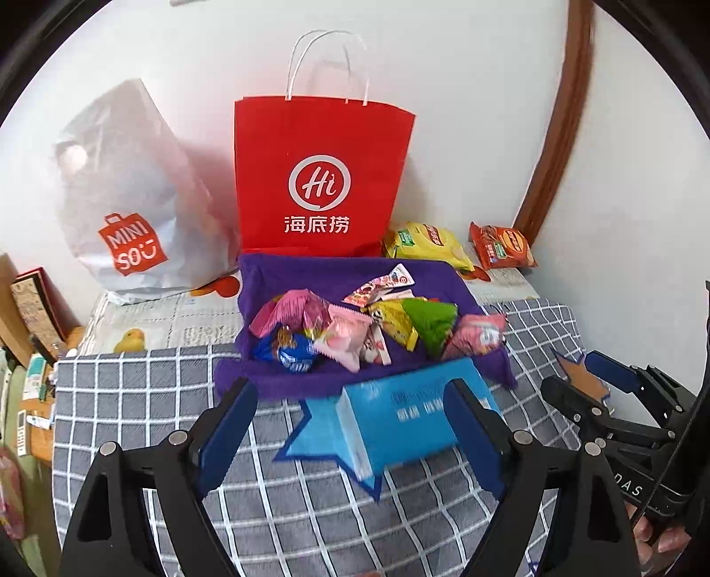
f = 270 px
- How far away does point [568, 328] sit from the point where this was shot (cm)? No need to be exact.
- ~46 cm
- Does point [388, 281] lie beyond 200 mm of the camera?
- yes
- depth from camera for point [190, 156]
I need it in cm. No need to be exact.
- ~34 cm
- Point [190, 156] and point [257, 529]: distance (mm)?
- ~516 mm
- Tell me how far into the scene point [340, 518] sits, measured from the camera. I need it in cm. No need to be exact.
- ~20 cm
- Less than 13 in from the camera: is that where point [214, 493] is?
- yes
